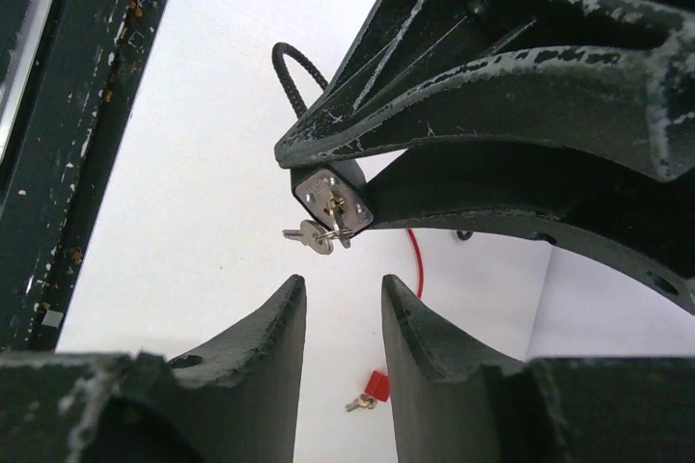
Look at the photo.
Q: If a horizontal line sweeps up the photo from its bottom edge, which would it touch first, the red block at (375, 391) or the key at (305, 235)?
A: the red block
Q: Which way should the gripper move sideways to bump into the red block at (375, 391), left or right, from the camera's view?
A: right
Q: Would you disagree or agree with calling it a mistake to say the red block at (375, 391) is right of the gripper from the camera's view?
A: disagree
